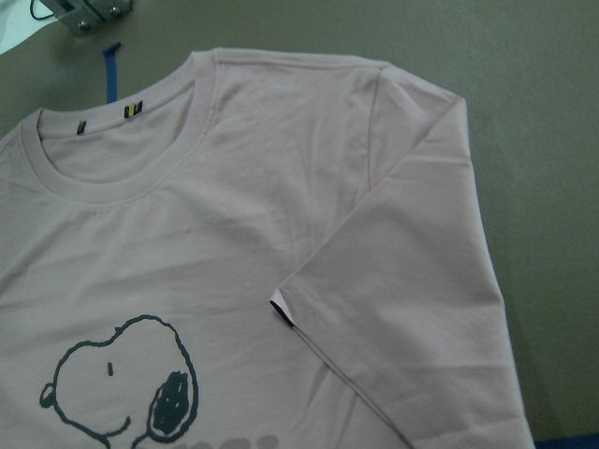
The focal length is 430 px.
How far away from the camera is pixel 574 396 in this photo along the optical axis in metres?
0.201

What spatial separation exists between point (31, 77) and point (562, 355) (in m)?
0.464

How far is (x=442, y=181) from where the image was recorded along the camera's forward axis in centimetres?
24.0

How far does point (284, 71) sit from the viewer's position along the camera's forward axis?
308 millimetres

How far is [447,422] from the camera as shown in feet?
0.667

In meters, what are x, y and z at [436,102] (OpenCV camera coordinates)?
(0.082, -0.073, 0.261)

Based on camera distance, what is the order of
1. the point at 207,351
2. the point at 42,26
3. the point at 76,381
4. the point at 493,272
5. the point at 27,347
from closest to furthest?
1. the point at 493,272
2. the point at 207,351
3. the point at 76,381
4. the point at 27,347
5. the point at 42,26

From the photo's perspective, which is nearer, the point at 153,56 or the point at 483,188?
the point at 483,188

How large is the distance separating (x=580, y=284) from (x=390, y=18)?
0.203 meters

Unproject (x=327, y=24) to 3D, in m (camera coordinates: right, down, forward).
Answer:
(0.019, -0.142, 0.309)

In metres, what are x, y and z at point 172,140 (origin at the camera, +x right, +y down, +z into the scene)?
(-0.095, -0.061, 0.321)

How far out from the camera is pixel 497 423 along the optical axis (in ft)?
0.638

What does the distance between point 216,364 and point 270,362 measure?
35 millimetres

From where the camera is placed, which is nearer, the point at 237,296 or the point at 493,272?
the point at 493,272

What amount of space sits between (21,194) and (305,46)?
0.857ft

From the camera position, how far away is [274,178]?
0.933ft

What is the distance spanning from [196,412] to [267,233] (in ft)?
0.376

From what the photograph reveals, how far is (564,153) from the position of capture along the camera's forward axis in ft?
0.766

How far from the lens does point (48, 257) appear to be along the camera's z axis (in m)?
0.328

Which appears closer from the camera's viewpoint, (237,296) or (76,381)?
(237,296)

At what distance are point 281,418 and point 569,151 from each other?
21.5 cm

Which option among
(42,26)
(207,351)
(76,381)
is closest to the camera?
(207,351)

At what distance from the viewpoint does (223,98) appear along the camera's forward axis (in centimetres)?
31.8
